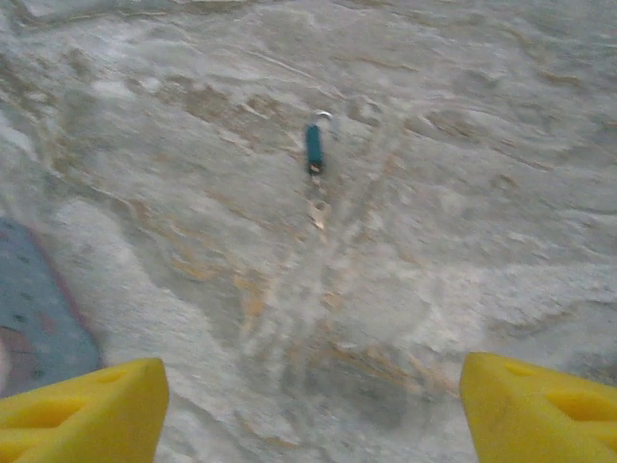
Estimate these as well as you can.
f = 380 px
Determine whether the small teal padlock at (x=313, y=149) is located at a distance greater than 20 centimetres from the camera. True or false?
True.
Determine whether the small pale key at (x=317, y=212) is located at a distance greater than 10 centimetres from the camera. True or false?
True.
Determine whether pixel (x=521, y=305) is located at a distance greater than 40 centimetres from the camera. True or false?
False.
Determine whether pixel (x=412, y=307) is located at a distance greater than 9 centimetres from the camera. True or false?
True.
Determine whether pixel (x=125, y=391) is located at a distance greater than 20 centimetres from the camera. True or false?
False.
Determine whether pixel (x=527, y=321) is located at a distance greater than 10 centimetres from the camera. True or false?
True.
